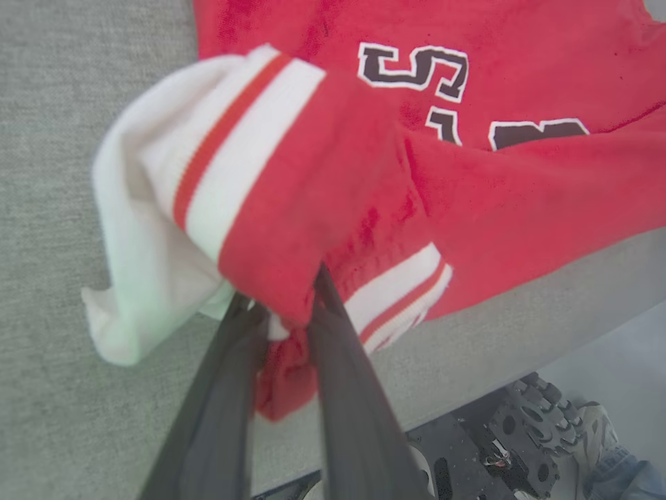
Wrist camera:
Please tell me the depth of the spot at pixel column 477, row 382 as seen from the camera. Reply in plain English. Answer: 19.6 cm or so.
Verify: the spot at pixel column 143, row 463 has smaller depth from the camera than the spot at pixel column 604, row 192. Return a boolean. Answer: true
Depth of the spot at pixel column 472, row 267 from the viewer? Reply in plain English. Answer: Maybe 17.0 cm.
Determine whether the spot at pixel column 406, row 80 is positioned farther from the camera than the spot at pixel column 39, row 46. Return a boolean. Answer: true
